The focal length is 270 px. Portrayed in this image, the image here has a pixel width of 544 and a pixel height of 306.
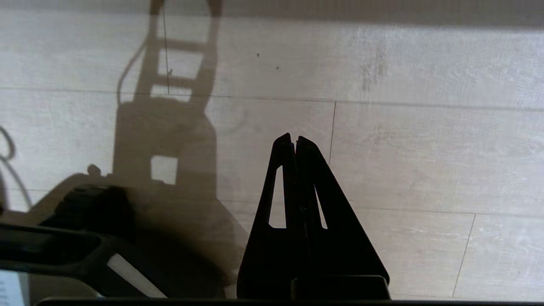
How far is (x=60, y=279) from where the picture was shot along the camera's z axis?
0.949 feet

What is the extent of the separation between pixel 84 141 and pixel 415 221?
2.112 ft

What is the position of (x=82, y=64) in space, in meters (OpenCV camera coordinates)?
(-0.325, -0.152, 0.469)

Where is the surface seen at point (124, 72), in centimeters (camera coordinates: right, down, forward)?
(-25.3, -13.9, 47.0)

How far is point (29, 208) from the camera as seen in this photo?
551mm

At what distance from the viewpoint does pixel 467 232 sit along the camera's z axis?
0.53 meters

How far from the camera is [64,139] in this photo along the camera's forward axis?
0.51 meters

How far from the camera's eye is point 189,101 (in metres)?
0.48

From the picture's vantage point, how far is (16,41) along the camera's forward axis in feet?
1.52

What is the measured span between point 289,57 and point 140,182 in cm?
36.1

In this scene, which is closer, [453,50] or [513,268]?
[453,50]

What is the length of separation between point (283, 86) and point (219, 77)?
109 millimetres

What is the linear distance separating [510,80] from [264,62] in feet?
1.33

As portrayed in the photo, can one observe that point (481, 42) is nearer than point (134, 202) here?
Yes

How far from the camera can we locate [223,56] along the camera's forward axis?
1.493 ft

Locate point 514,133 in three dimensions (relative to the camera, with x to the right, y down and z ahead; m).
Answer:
(0.421, -0.033, 0.468)

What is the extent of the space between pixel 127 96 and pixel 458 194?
62.7cm

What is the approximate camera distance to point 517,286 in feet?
1.84

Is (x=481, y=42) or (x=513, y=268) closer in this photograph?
(x=481, y=42)

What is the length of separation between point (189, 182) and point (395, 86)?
40.4 centimetres

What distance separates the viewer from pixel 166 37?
450 mm
